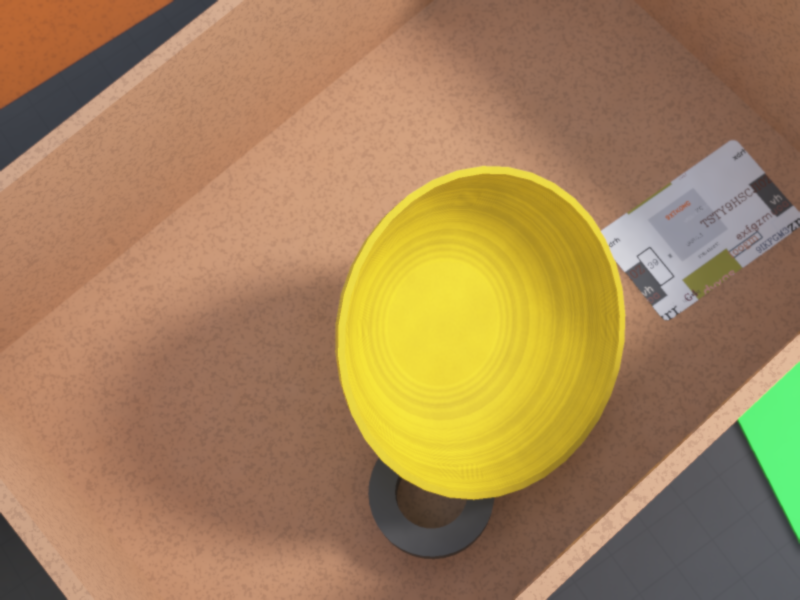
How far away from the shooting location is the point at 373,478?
1.699 feet

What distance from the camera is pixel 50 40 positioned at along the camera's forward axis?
1.303m

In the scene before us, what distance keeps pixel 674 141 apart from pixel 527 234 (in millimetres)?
108

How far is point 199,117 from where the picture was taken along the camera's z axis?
0.524 m

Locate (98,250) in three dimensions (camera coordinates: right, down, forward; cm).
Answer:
(-14.2, -2.3, 55.2)

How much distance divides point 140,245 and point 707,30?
0.964ft

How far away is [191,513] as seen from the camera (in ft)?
1.758

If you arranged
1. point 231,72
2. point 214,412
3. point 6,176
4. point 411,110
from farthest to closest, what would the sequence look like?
point 411,110 → point 214,412 → point 231,72 → point 6,176

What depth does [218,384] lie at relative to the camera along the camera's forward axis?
0.552 m

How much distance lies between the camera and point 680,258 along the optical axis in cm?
55.9

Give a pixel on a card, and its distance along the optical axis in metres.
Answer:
(700, 229), 0.562 metres

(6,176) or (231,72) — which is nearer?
(6,176)

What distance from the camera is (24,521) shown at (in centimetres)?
42.1

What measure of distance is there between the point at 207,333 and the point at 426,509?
134 mm

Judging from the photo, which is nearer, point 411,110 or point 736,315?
point 736,315

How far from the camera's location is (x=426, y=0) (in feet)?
1.963

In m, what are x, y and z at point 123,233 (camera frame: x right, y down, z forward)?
(-0.132, -0.032, 0.557)

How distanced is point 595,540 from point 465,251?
15.9 cm
